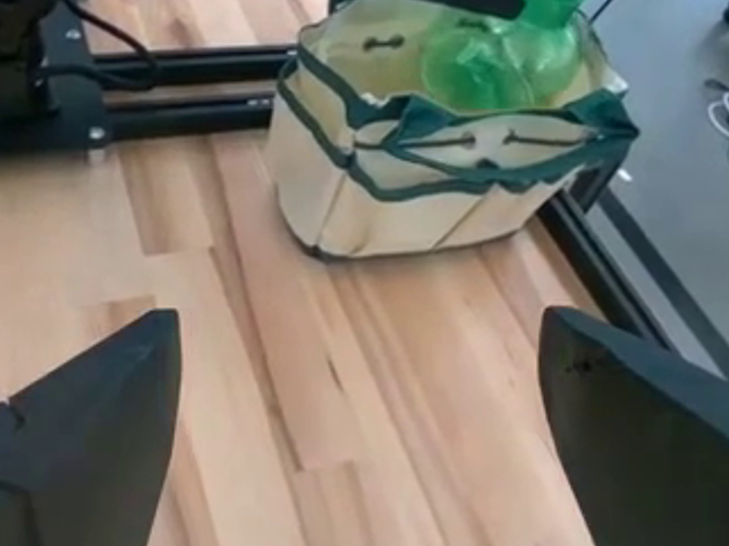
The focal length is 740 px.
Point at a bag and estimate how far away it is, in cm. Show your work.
Location: (408, 177)
Opposite edges: (270, 133), (622, 103)
Apparent span = sqrt((622 - 270)^2 + (133 - 103)^2) = 353 px
Real span: about 19.9 cm
Distance from the camera = focal length * real span / apparent span = 740 * 19.9 / 353 = 41.7 cm
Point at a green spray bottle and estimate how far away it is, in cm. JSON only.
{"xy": [499, 62], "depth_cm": 40.2}
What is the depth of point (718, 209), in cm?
198.5
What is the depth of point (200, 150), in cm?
52.9
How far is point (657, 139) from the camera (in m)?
2.151
